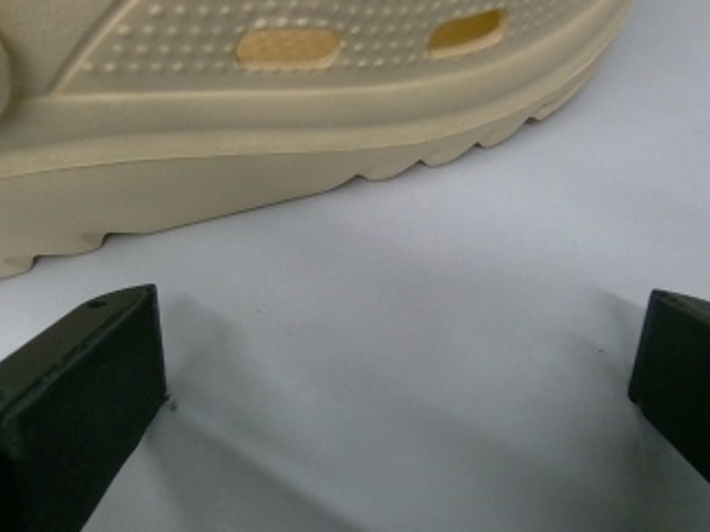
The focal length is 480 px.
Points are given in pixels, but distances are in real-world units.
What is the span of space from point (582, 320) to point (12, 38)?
143mm

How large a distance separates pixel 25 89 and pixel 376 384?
100 mm

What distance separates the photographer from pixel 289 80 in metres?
0.114

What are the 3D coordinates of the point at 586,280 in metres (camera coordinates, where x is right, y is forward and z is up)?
(0.065, 0.136, -0.004)

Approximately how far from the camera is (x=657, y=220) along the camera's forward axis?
0.145 m

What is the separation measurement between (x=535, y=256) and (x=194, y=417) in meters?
0.103

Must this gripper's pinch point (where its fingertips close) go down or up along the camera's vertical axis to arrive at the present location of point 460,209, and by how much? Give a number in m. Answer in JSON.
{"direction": "up", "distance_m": 0.026}

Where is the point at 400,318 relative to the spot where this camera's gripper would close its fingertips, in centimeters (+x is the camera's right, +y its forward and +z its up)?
(0.5, 1.8, -0.5)

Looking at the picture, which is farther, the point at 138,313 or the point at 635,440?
the point at 635,440

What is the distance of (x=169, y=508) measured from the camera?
0.357 ft

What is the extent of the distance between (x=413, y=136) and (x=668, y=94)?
0.100 m

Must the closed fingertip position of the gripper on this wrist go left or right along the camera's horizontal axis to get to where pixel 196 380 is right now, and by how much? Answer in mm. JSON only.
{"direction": "left", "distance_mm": 48}

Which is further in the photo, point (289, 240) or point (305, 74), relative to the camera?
point (289, 240)

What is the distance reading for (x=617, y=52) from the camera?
0.179m

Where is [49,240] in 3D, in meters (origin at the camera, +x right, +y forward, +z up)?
(-0.083, 0.129, 0.007)

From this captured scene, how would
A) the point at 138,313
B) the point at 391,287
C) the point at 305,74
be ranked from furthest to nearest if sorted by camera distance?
the point at 391,287, the point at 305,74, the point at 138,313

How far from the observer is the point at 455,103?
13.8 cm

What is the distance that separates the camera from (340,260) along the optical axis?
0.138 meters

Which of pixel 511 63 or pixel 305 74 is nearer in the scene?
pixel 305 74

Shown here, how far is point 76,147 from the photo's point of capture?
109 mm

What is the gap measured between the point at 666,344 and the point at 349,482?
0.237ft

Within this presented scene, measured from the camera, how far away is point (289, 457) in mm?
114

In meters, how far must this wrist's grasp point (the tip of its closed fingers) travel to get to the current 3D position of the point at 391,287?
0.022

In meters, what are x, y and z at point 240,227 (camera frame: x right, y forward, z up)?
(-0.034, 0.143, 0.012)

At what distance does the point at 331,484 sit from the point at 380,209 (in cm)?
7.7

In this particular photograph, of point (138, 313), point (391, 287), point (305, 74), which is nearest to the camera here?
point (138, 313)

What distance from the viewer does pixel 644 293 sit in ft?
0.439
